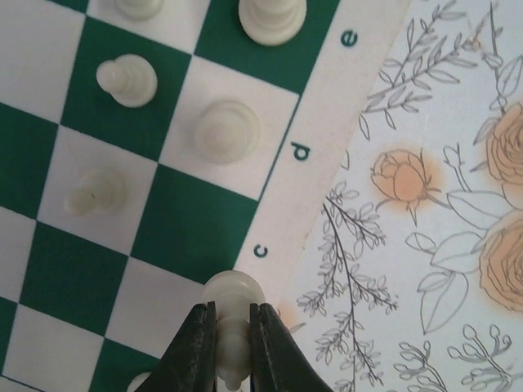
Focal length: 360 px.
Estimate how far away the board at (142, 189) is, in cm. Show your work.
Actual size ≈ 13.0 cm
Edge pixels: (142, 22), (142, 371)
Apparent size = 371 − 22 = 349 px
Depth = focal length × actual size ÷ apparent size = 360 × 13.0 ÷ 349 = 13.4 cm
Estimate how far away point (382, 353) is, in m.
0.13
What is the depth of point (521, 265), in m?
0.12
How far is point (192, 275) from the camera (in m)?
0.13
